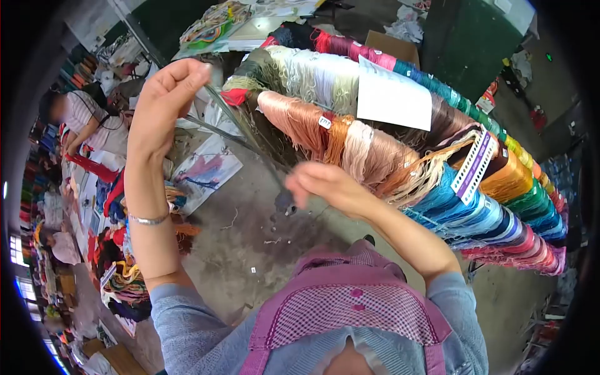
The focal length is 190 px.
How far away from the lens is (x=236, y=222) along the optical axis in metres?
1.40

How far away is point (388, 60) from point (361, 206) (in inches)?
22.37

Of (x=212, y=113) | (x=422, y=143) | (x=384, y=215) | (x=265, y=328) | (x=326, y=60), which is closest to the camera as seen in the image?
(x=265, y=328)

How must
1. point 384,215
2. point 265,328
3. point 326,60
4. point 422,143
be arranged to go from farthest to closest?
point 422,143 → point 326,60 → point 384,215 → point 265,328

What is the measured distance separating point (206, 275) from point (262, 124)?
128.7 centimetres

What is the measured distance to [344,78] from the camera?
465mm

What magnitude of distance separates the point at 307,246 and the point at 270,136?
899 mm

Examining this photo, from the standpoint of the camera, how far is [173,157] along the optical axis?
1700 mm

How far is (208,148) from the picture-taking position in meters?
1.56

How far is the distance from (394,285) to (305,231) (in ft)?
3.68

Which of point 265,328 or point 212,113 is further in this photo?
point 212,113

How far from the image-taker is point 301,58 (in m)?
0.47

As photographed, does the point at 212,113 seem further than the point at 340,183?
Yes

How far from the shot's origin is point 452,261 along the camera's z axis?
0.821 ft

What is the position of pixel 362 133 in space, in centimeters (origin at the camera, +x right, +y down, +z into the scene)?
(15.8, -13.4, 43.6)

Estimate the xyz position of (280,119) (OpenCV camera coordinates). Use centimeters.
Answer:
(-4.4, -18.7, 49.5)

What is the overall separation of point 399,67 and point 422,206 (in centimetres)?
47.9

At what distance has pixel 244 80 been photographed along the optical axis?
1.561ft

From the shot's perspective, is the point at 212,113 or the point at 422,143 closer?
the point at 422,143

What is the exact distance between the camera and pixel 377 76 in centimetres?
42.7

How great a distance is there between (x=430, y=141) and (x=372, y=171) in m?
0.24

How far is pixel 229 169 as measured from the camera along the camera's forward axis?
59.56 inches

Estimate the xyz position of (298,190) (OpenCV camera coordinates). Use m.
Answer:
(0.003, 0.002, 0.306)
